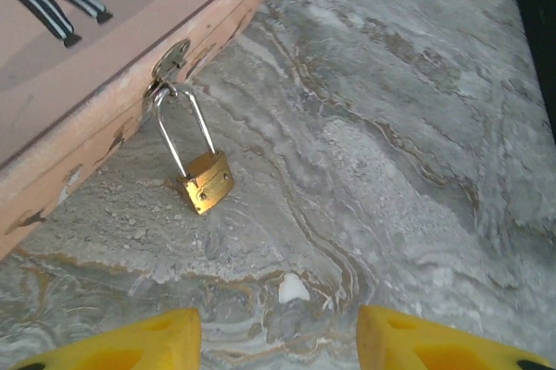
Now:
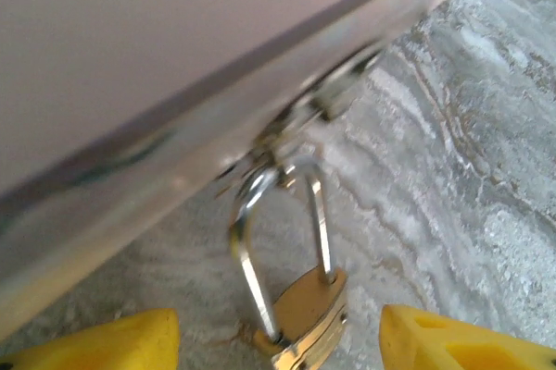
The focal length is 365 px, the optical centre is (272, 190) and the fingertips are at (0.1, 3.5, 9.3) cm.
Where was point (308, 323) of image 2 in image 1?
[201, 169]
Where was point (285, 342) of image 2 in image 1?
[190, 177]
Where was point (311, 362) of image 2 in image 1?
[209, 195]
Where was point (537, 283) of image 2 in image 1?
[362, 162]
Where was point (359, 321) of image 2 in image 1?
[236, 179]
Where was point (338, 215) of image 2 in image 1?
[220, 123]
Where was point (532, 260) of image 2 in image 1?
[360, 149]
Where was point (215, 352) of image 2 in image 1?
[152, 191]
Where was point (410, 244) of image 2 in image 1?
[269, 139]
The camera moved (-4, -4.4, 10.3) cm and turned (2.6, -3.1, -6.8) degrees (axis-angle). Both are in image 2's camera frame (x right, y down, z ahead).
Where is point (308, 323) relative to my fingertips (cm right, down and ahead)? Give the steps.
Match in image 1: (201, 169)
Lens distortion: small
Without the rotation = (201, 169) rotated by (-2.6, 3.1, 6.8) degrees = (223, 179)
Parallax in y = 179 − 323 = -144 px
Pixels from centre = 179 − 190 = -11 px
Depth = (focal length × move down − pixels from centre × move ahead) / parallax = (365 × (-4.4) − (-11) × 10.3) / (-144) = (-1606 − (-113.3)) / (-144) = -1492.7 / (-144) = 10.4 cm
Right of the camera = (x − centre x) × depth / focal length = (308 − 272) × 10.4 / 365 = 1.0 cm
Down from the camera = (y − centre y) × depth / focal length = (323 − 190) × 10.4 / 365 = 3.8 cm
From the fingertips = (right, down, depth) − fingertips = (1.0, 3.8, 10.4) − (0.1, 3.5, 9.3) = (0.9, 0.3, 1.1) cm
Between the fingers? maybe
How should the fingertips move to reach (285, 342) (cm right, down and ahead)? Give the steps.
Match in image 1: (190, 177)
Lens distortion: small
Without the rotation = (190, 177) rotated by (-2.6, 3.1, 6.8) degrees = (212, 185)
Parallax in y = 185 − 342 = -157 px
Pixels from centre = 185 − 190 = -5 px
Depth = (focal length × move down − pixels from centre × move ahead) / parallax = (365 × (-4.4) − (-5) × 10.3) / (-157) = (-1606 − (-51.5)) / (-157) = -1554.5 / (-157) = 9.9 cm
Right of the camera = (x − centre x) × depth / focal length = (285 − 272) × 9.9 / 365 = 0.4 cm
Down from the camera = (y − centre y) × depth / focal length = (342 − 190) × 9.9 / 365 = 4.1 cm
From the fingertips = (right, down, depth) − fingertips = (0.4, 4.1, 9.9) − (0.1, 3.5, 9.3) = (0.3, 0.6, 0.6) cm
Between the fingers? yes
